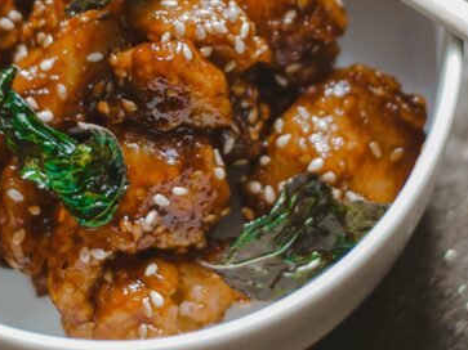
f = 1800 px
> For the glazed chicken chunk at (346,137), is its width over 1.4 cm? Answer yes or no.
Yes
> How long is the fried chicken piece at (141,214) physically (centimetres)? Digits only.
4.5
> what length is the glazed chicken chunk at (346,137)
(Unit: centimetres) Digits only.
4.1
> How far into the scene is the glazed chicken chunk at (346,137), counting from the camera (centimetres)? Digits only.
37.8
